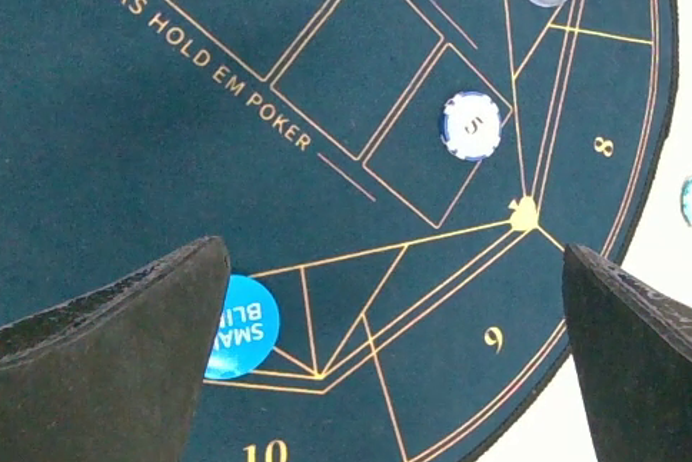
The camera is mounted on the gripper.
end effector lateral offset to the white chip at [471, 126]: 3.5cm to the right
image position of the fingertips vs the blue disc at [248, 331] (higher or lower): higher
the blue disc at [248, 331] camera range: 29.7cm
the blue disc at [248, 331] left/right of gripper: left
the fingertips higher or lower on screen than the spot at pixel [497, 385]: higher
